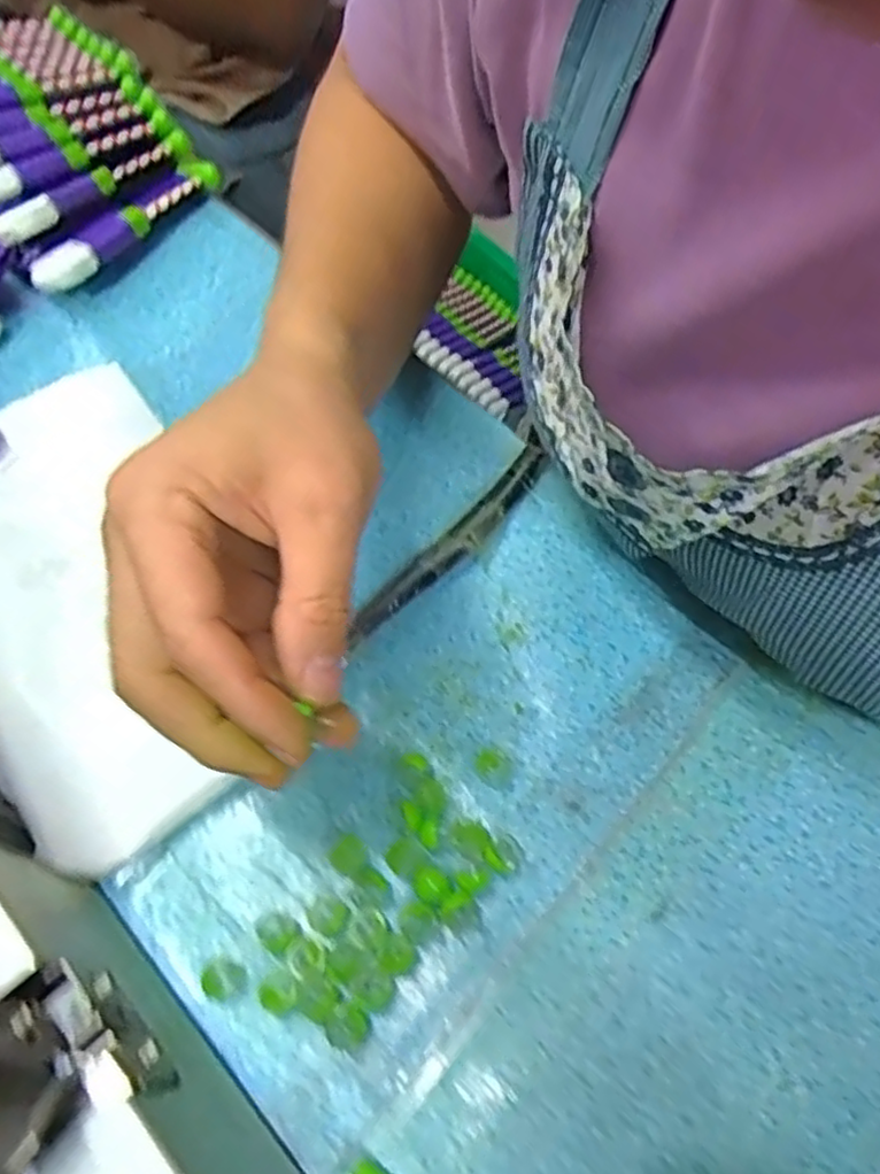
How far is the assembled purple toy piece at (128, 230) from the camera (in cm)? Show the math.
Endpoints: (29, 284), (215, 169)
Real span ≈ 11.1 cm
Span in pixels = sqrt((215 - 29)^2 + (284 - 169)^2) = 219 px
Focal length ≈ 750 px
Distance = focal length * real span / span in pixels = 750 * 11.1 / 219 = 38.0 cm
